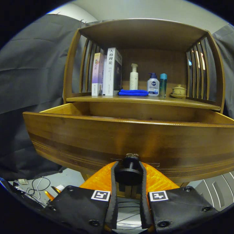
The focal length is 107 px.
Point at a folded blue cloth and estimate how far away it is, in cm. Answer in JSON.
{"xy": [133, 93], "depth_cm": 46.3}
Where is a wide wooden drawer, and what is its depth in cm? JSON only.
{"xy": [141, 143], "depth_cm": 14.3}
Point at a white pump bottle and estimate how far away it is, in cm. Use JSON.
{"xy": [133, 77], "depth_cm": 49.3}
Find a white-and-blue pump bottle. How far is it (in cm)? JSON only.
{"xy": [152, 85], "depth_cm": 49.0}
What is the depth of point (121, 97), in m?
0.349
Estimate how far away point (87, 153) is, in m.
0.161
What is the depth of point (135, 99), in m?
0.298
